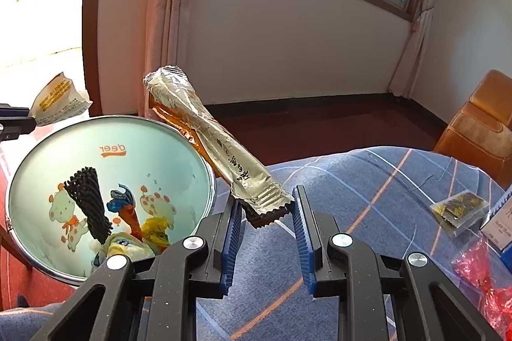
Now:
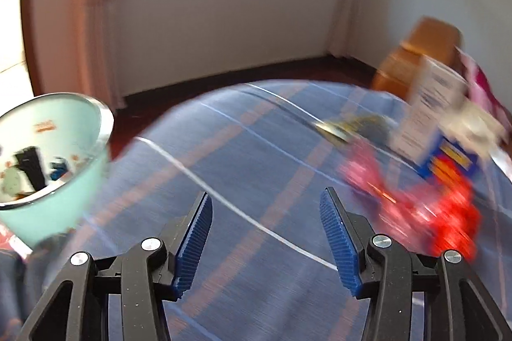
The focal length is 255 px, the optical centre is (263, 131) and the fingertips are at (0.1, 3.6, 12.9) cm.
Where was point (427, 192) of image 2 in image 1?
out of view
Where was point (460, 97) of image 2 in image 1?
out of view
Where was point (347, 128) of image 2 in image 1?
[456, 213]
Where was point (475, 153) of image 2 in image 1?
out of view
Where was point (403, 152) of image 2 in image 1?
[492, 237]
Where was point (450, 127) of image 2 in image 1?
out of view
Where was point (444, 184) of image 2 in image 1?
out of view
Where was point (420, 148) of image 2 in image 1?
[509, 236]
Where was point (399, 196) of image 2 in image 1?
[497, 289]
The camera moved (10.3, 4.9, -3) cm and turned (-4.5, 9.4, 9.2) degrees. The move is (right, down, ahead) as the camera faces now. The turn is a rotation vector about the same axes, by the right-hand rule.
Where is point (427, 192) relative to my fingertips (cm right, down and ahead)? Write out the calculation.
Match in image 1: out of view, so can't triangulate
Depth ≈ 19.1 cm
Right of the camera ≈ 14.8 cm
Down from the camera ≈ 5.5 cm
From the fingertips = (right, down, depth) - fingertips = (14.8, 5.5, 19.1) - (0.1, 3.6, 12.9) = (14.7, 1.9, 6.2) cm
Between the fingers? no
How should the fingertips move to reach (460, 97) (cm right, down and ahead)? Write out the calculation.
Match in image 1: out of view, so can't triangulate
Depth ≈ 23.4 cm
Right of the camera ≈ 23.5 cm
Down from the camera ≈ -4.1 cm
From the fingertips = (right, down, depth) - fingertips = (23.5, -4.1, 23.4) - (0.1, 3.6, 12.9) = (23.4, -7.7, 10.5) cm
Between the fingers? no
